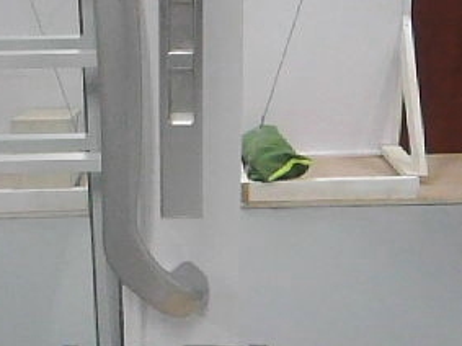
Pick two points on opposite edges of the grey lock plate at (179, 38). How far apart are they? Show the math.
Real span ≈ 2.5 cm
Opposite edges: (160, 38), (201, 38)
Span in the image = 201 - 160 = 41 px
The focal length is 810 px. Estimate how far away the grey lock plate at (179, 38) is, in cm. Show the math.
Depth = focal length · real span / span in the image = 810 · 2.5 / 41 = 49.4 cm
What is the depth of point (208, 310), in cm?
55.8
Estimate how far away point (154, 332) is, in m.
0.547
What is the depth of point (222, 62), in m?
0.495
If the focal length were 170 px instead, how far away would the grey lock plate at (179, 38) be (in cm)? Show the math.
Depth = focal length · real span / span in the image = 170 · 2.5 / 41 = 10.4 cm
